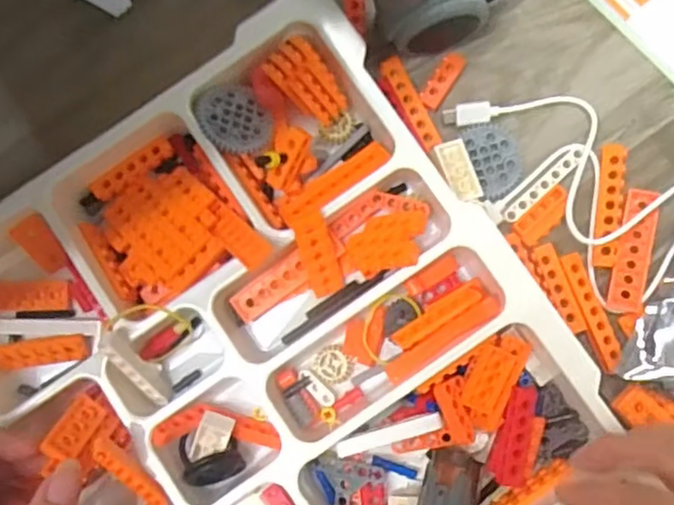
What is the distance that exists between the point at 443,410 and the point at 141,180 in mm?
197

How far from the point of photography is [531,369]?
0.324 meters

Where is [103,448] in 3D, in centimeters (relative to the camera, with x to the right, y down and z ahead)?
(-10.4, 8.7, 28.3)

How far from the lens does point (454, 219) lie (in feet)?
1.027

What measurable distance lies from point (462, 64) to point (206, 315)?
0.191 m

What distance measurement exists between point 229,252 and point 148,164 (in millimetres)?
75

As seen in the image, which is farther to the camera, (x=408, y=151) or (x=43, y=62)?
(x=43, y=62)

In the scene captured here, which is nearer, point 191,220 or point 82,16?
point 191,220

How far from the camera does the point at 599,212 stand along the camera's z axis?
339 mm

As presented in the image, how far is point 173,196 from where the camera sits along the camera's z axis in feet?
1.098

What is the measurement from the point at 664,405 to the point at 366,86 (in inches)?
8.55

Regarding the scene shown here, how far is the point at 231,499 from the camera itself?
30.5 cm

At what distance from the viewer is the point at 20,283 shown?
34.8cm

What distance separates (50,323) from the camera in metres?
0.344

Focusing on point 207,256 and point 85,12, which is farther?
point 85,12

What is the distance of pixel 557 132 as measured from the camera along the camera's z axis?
0.344m

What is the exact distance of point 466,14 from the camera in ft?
1.045

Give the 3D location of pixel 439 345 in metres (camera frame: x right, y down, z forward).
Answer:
(0.051, 0.046, 0.319)

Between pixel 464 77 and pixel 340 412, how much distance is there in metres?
0.192

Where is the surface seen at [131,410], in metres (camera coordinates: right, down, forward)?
(-0.100, 0.077, 0.310)

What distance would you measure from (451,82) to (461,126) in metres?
0.025
